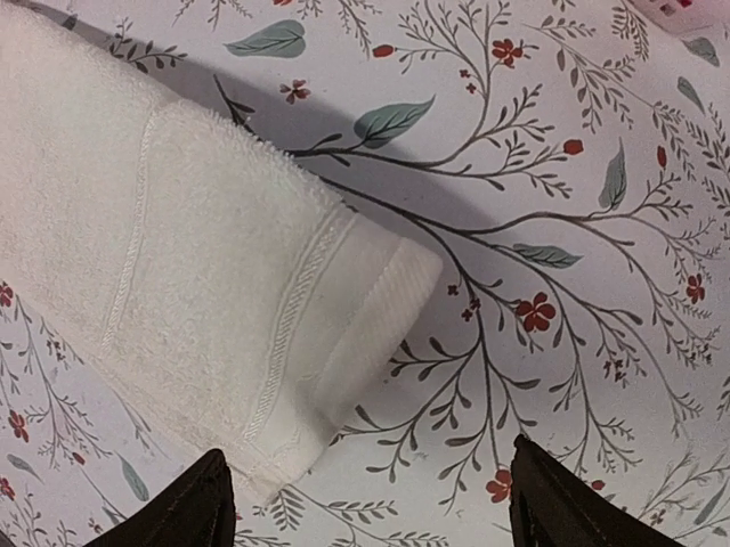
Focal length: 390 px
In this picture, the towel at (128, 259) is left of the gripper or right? left
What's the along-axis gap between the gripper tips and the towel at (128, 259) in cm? about 5.7 cm
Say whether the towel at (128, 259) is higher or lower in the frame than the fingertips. higher
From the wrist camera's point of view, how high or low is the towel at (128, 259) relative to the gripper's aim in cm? up: 3.6 cm
